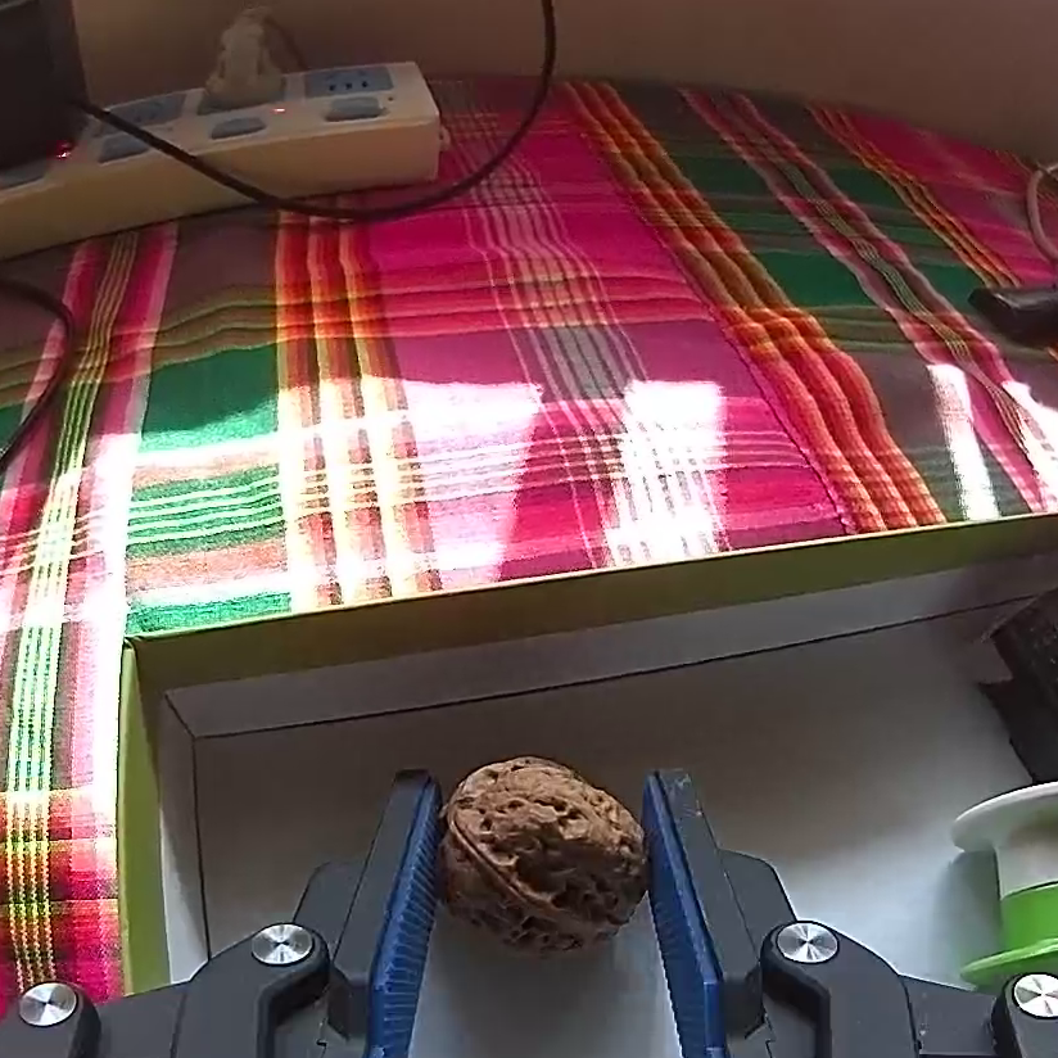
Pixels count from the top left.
Is the breadth of the walnut located at (542, 857) smaller than 0.05 m? Yes or no? yes
In terms of distance to the camera, which is greater: the power strip located at (343, 127) or the walnut located at (542, 857)? power strip
